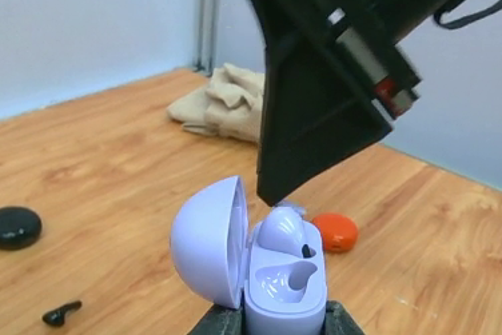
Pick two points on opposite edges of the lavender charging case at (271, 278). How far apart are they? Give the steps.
True size ≈ 4.6 cm
Opposite edges: (197, 194), (320, 334)
Size in the image = √((320 − 197)² + (334 − 194)²) = 186 px
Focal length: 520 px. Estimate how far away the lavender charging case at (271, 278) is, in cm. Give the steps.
Depth = focal length × true size ÷ size in the image = 520 × 4.6 ÷ 186 = 12.9 cm
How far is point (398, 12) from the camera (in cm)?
22.4
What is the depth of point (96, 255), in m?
0.46
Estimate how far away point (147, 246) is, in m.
0.48
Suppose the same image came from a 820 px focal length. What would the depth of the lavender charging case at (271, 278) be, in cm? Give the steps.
Depth = focal length × true size ÷ size in the image = 820 × 4.6 ÷ 186 = 20.3 cm
